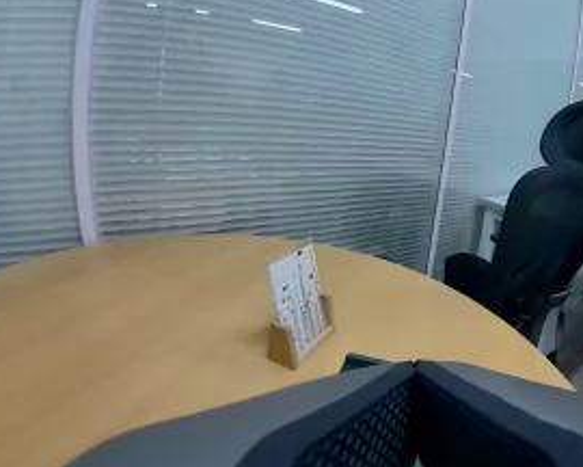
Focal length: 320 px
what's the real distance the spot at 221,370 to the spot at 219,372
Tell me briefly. Straight line: 0.004 metres.
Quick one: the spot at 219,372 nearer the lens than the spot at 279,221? yes
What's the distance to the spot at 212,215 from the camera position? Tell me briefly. 0.897 metres.
